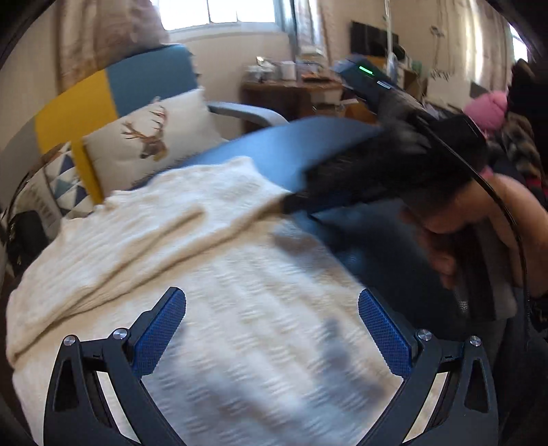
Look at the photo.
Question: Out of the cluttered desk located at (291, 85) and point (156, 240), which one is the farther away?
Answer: the cluttered desk located at (291, 85)

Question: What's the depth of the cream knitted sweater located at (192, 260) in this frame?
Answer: 19.5 cm

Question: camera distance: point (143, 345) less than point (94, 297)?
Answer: yes

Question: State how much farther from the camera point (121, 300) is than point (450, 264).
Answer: 6.9 cm

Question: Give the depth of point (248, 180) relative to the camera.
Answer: 24.6 cm

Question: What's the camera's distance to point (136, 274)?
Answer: 17.8 cm

